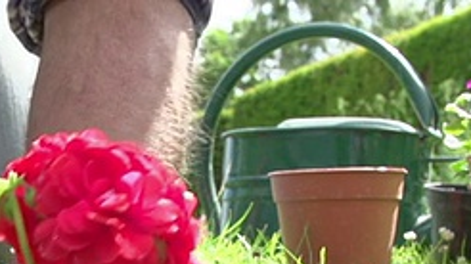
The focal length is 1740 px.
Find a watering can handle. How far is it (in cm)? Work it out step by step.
Position in the image: (297, 35)
Endpoints: (203, 117), (406, 58)
Span in the image = √((406 - 203)² + (117 - 58)²) = 211 px
True span ≈ 22.2 cm
Distance = focal length · true span / span in the image = 1740 · 22.2 / 211 = 183.1 cm
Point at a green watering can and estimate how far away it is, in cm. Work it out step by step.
Position in the image: (314, 138)
Endpoints: (203, 167), (435, 106)
Span in the image = √((435 - 203)² + (167 - 106)²) = 240 px
True span ≈ 25.2 cm
Distance = focal length · true span / span in the image = 1740 · 25.2 / 240 = 182.7 cm
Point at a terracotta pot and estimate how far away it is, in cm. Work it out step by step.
Position in the image: (339, 219)
Endpoints: (276, 207), (395, 228)
Span in the image = √((395 - 276)² + (228 - 207)²) = 121 px
True span ≈ 10.6 cm
Distance = focal length · true span / span in the image = 1740 · 10.6 / 121 = 152.4 cm
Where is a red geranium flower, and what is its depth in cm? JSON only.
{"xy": [104, 219], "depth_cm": 95.6}
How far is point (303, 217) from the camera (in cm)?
154.7
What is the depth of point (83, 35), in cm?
119.0
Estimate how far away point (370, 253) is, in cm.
153.6
